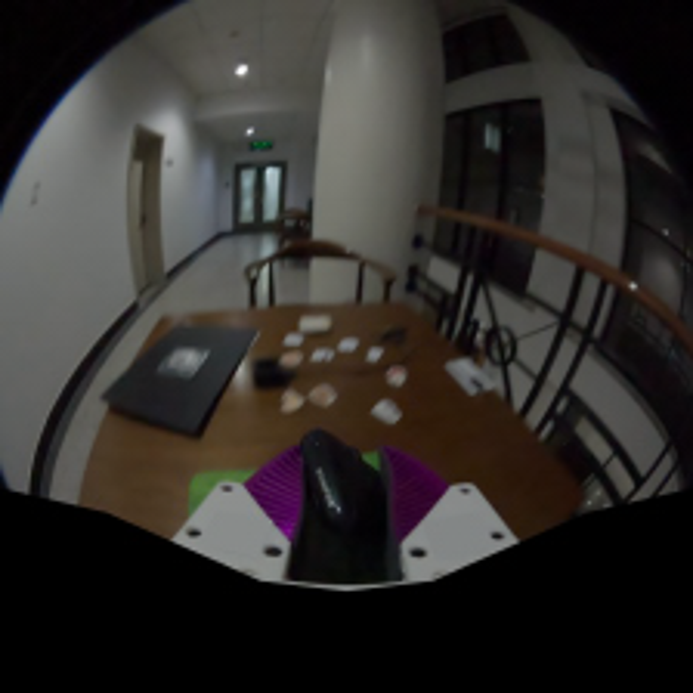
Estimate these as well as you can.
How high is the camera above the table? 280 mm
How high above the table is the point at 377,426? 0 mm
